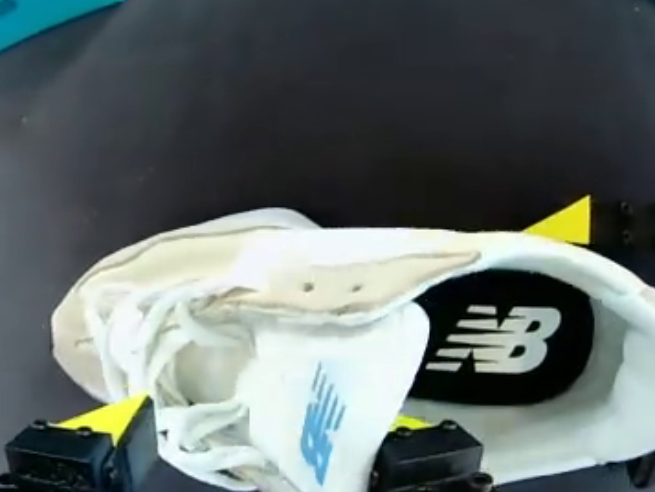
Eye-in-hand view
Estimate the camera's range to the black insole located at [499, 344]. I need it in cm.
=> ~15.2 centimeters
Estimate the camera's range to the spot at [340, 217]. I need it in cm.
=> ~20.1 centimeters
Estimate the camera's range to the spot at [33, 133]. I need it in cm.
=> ~23.6 centimeters
Estimate the camera's range to the spot at [397, 250]. I need it in cm.
=> ~11.1 centimeters
Estimate the camera's range to the spot at [222, 357]. I need it in cm.
=> ~11.5 centimeters
Estimate the camera's range to the spot at [494, 33]. I need it in cm.
=> ~18.6 centimeters
